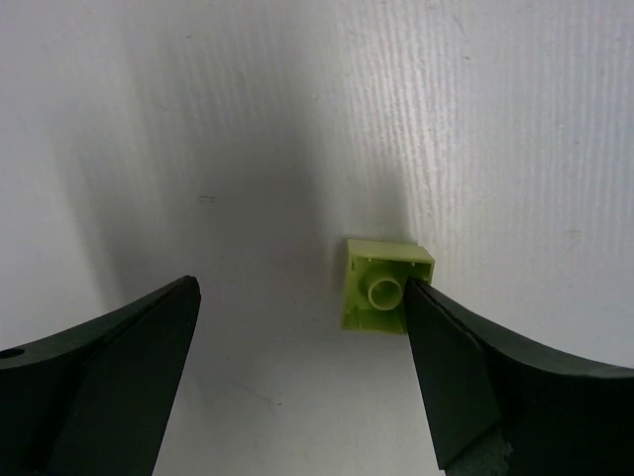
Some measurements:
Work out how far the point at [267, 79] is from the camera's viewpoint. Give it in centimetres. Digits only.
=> 14.7
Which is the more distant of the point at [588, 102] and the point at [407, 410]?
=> point at [407, 410]
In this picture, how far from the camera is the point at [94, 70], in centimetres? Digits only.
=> 14.9
